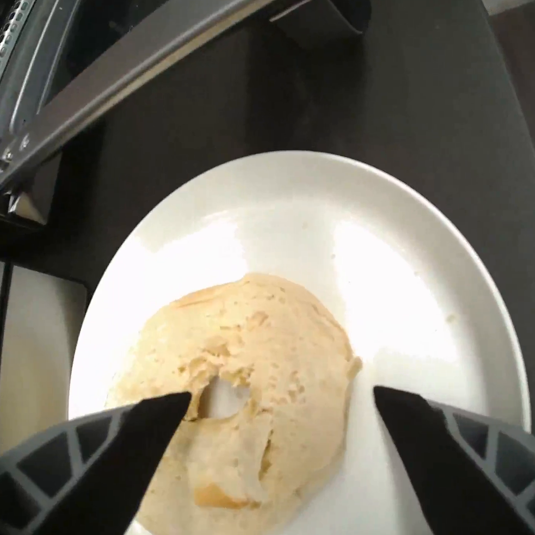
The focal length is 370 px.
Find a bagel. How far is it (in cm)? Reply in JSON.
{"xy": [233, 478], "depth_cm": 10.9}
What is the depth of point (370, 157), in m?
0.140
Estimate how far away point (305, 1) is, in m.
0.092
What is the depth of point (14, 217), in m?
0.182
